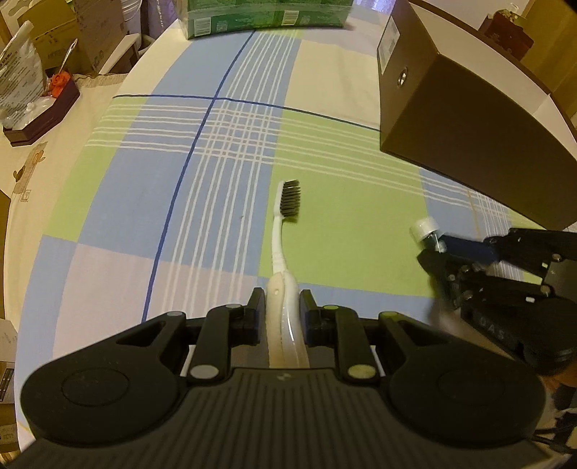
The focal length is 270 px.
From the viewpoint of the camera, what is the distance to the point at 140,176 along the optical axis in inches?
7.80

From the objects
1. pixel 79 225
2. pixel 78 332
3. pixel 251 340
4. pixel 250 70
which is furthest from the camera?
pixel 250 70

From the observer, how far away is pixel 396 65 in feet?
0.76

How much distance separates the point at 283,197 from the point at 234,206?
0.121 ft

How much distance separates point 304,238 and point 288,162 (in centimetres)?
6.9

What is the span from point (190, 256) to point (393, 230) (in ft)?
0.52

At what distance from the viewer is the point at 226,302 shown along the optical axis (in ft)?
0.55

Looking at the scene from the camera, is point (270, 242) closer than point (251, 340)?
No

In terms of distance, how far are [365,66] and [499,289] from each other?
32.2 centimetres

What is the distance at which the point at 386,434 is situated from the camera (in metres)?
0.04

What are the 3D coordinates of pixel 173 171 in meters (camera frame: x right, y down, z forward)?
(-0.090, -0.048, 0.204)

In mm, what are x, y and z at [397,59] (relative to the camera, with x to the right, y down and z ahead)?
(124, -185, 230)

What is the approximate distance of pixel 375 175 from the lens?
9.08 inches

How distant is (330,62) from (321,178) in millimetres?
195

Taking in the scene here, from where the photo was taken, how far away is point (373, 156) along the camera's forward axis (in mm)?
240

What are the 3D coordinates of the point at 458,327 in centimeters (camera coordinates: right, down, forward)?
(14.7, 8.1, 18.0)

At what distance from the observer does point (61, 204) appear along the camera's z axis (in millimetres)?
176

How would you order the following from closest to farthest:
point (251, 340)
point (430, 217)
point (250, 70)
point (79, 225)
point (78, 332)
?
point (251, 340) → point (78, 332) → point (79, 225) → point (430, 217) → point (250, 70)

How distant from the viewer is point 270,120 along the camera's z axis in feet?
0.79

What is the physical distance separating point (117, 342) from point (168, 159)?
17.7 centimetres

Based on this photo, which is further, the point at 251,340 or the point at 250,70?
the point at 250,70

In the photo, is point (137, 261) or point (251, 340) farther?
point (137, 261)

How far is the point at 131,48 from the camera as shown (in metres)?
0.87
